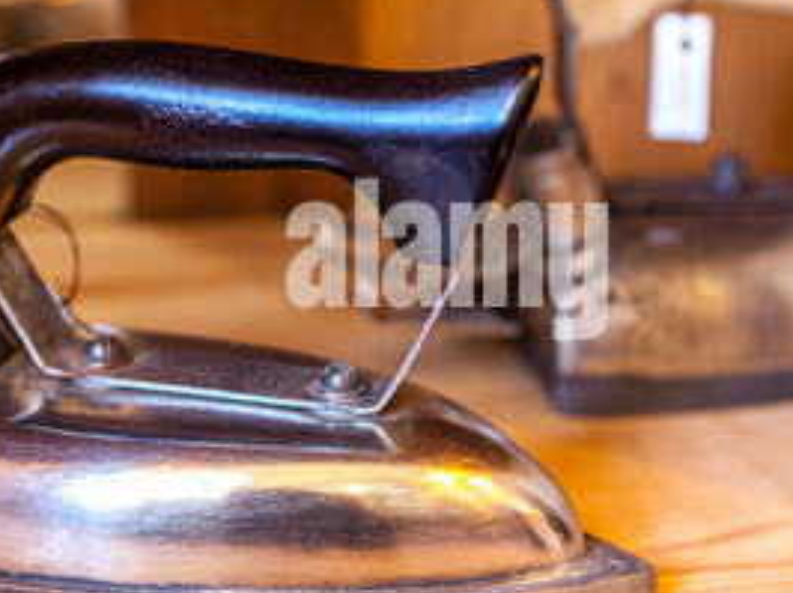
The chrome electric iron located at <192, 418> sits 517mm from the camera.
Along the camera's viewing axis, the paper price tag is 680mm out.
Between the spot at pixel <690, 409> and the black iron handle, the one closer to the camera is the black iron handle.
